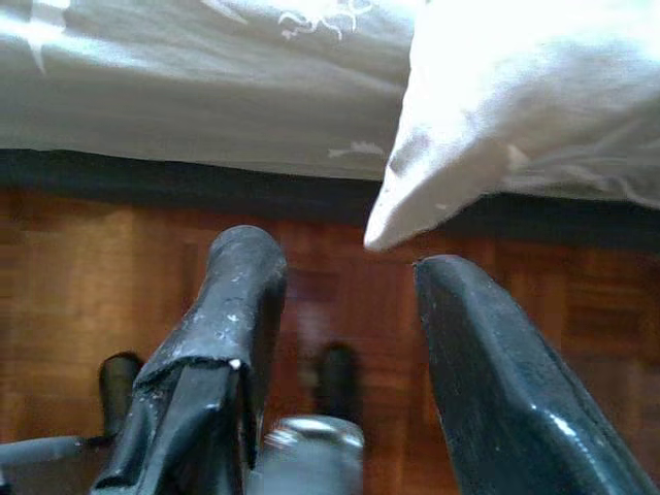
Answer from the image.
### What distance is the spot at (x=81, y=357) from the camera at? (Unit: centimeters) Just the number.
68.2

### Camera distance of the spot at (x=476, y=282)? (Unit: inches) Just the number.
3.1

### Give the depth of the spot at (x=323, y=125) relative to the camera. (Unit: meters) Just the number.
0.313

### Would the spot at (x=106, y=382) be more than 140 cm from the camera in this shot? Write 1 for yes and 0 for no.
0

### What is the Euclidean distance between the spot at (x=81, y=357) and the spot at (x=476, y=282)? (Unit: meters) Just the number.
0.771

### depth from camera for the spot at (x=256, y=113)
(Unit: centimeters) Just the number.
30.3

